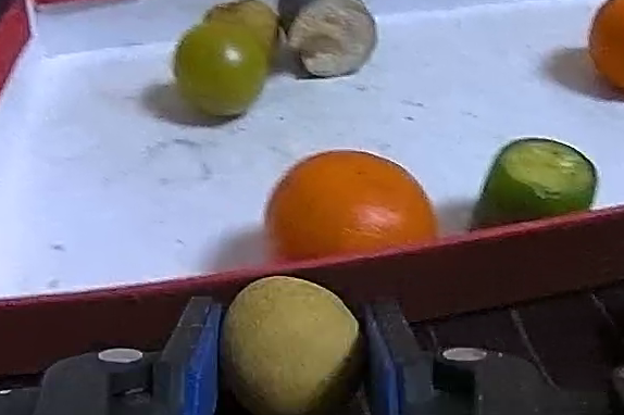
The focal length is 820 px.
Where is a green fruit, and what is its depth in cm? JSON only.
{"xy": [217, 59], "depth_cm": 27.6}
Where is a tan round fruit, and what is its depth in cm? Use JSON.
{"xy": [289, 338], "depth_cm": 13.5}
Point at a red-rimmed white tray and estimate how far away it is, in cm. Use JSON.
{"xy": [72, 205], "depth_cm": 24.9}
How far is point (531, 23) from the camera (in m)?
0.338
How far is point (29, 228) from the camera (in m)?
0.239
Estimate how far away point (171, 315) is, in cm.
17.7
